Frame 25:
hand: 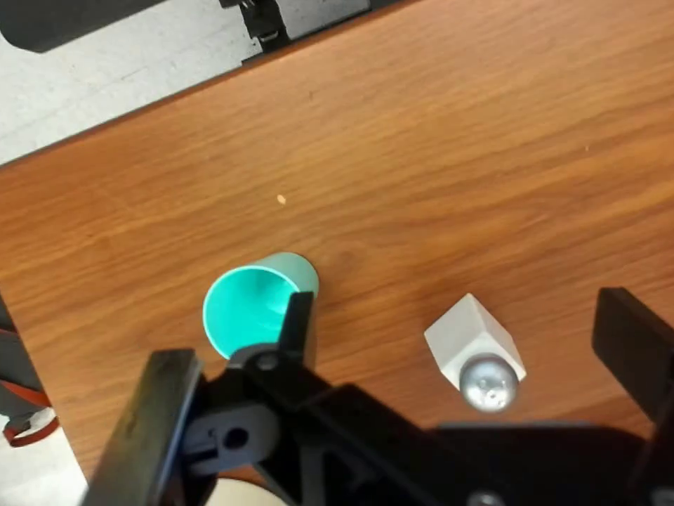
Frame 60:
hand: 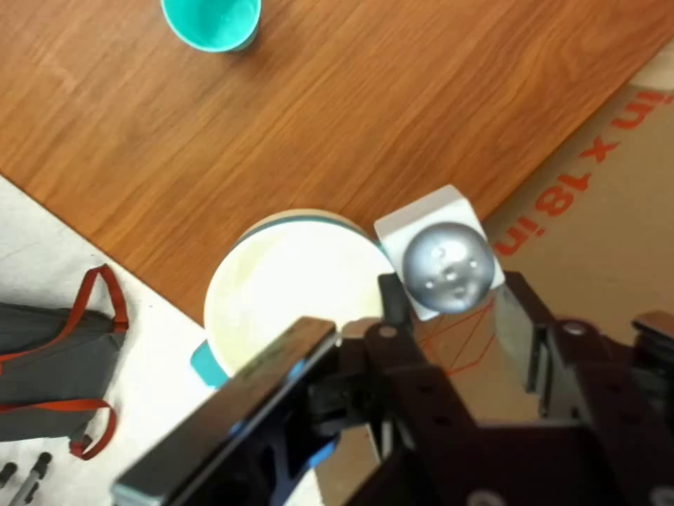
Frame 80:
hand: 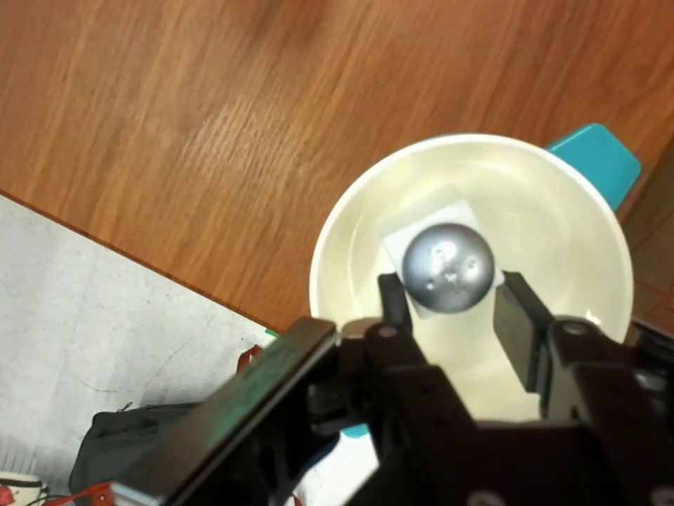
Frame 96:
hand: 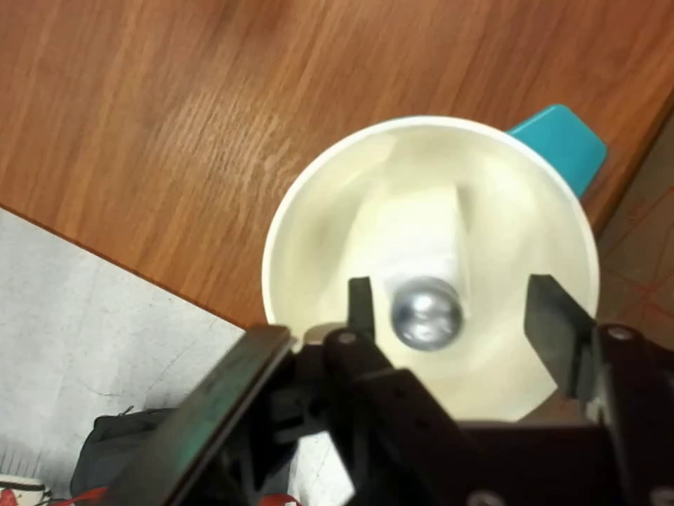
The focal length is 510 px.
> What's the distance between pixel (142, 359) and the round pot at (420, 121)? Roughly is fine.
Roughly 103 centimeters.
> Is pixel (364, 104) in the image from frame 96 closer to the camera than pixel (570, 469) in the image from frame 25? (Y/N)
N.
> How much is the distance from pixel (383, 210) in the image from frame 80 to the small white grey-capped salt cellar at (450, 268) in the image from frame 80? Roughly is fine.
Roughly 7 centimeters.
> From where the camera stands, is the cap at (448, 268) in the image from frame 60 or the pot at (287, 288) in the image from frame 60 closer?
The cap.
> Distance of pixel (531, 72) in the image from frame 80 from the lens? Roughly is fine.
Roughly 24 centimeters.
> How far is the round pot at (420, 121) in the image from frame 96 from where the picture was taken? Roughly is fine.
Roughly 18 centimeters.
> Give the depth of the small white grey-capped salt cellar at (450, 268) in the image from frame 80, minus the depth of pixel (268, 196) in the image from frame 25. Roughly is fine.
-14 centimeters.
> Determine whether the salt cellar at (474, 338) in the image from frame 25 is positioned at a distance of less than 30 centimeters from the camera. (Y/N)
Y.
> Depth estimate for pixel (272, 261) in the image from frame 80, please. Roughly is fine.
Roughly 27 centimeters.
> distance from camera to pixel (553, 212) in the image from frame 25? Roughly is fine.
Roughly 27 centimeters.
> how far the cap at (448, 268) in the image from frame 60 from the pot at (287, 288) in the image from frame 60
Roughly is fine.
Roughly 19 centimeters.
